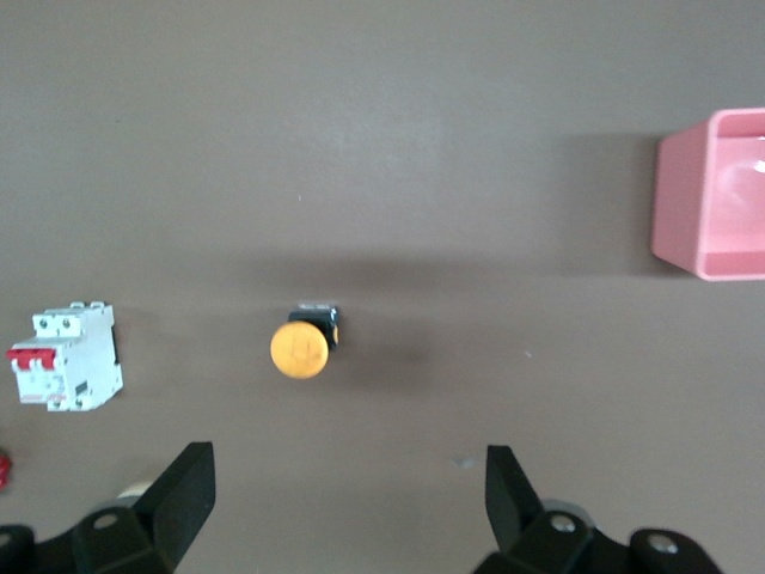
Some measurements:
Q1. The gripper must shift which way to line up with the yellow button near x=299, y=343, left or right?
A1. left

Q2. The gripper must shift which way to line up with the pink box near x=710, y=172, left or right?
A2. right

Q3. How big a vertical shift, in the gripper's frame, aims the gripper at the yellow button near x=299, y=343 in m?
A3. up: 0.005

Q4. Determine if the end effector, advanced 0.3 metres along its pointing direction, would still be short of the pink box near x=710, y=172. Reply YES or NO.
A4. NO

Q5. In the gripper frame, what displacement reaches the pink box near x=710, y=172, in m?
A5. right: 0.222; up: 0.118; forward: 0.144

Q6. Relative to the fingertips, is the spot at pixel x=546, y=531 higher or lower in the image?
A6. lower

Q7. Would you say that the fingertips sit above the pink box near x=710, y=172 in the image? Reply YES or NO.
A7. NO

